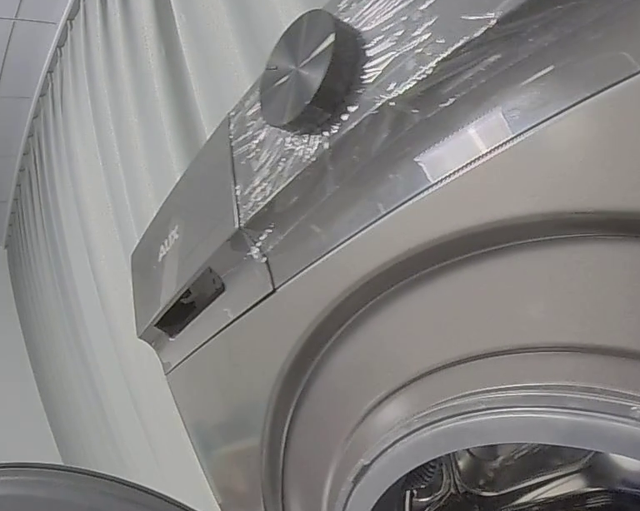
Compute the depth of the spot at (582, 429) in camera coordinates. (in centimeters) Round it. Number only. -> 13
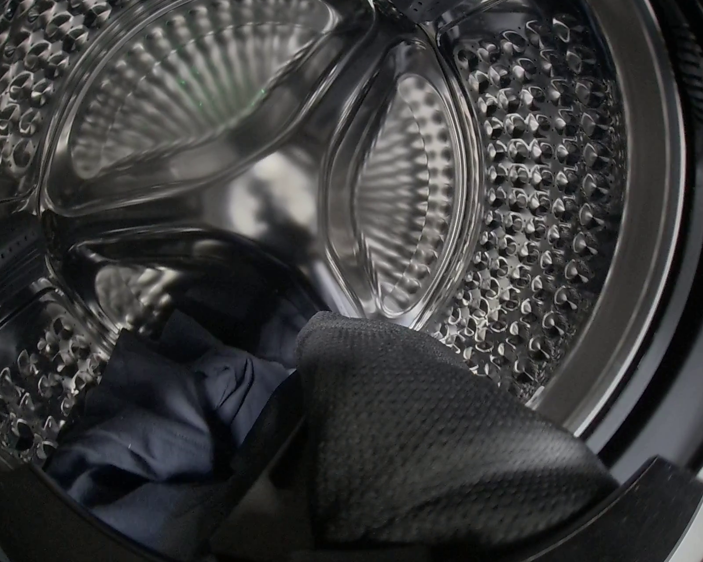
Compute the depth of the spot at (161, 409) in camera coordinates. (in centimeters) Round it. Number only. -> 11
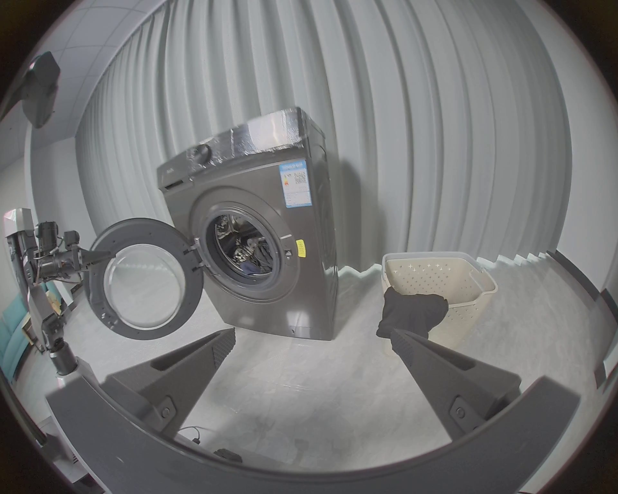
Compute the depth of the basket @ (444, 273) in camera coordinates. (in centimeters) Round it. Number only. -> 59
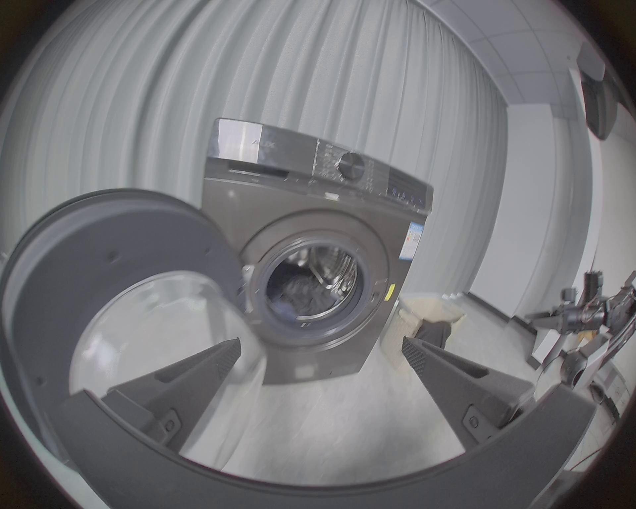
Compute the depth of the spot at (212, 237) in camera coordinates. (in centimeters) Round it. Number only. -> 21
